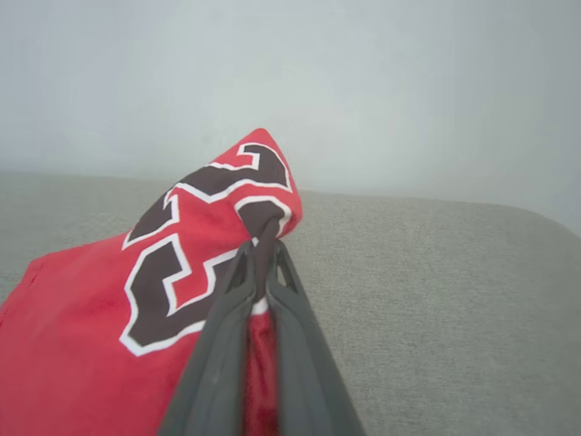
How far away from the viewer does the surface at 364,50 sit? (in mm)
Approximately 393 mm.
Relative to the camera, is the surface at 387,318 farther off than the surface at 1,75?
no
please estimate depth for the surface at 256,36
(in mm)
About 392 mm.
